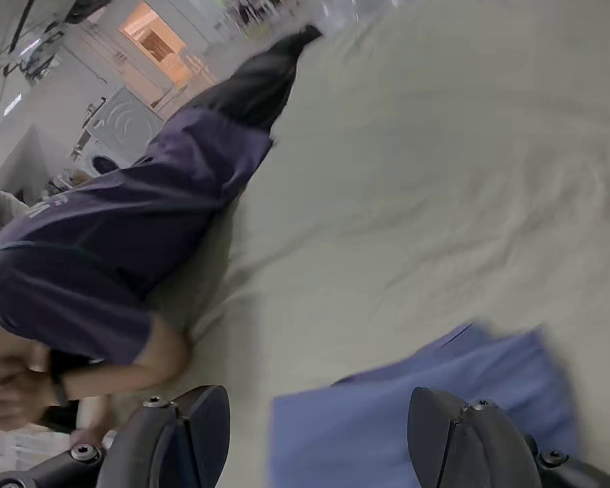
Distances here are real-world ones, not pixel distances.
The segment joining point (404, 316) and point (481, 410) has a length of 17.3 cm.
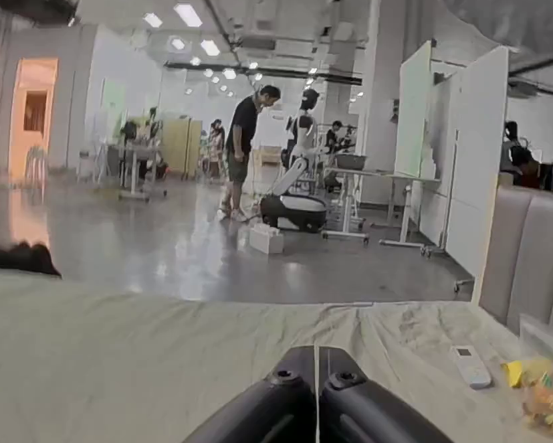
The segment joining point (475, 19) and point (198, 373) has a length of 117.5 cm.
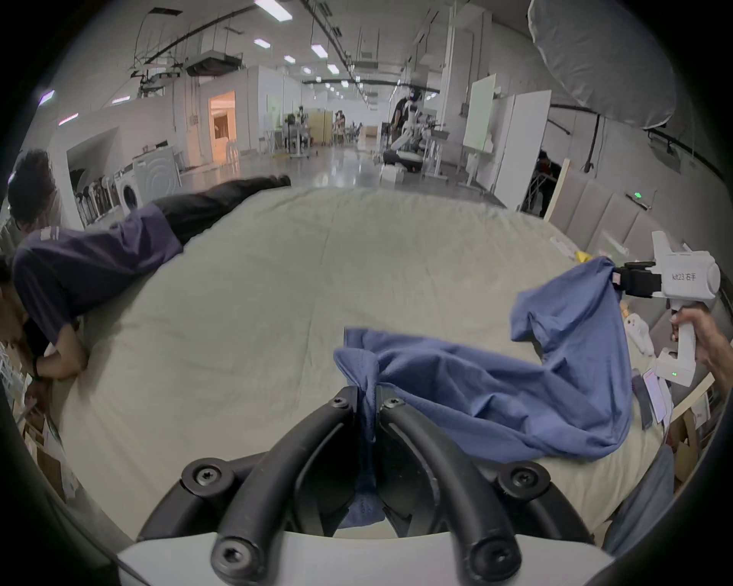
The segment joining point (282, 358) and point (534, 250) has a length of 78.0 cm.
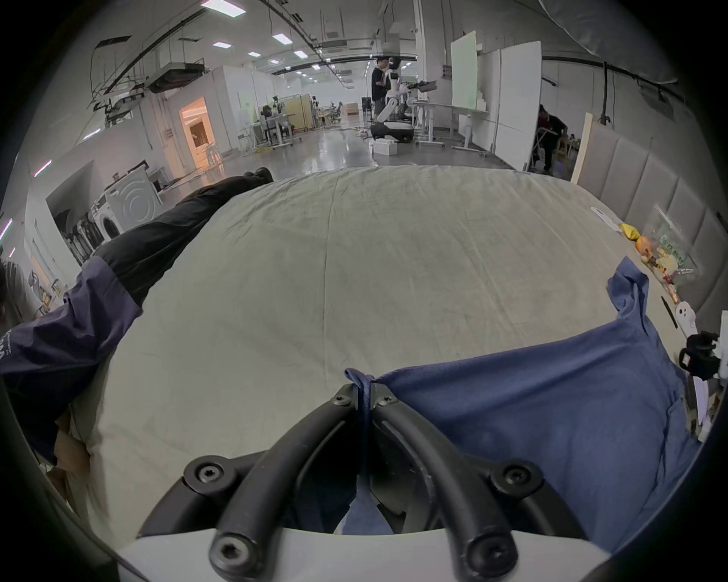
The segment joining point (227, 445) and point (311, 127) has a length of 709.8 cm.
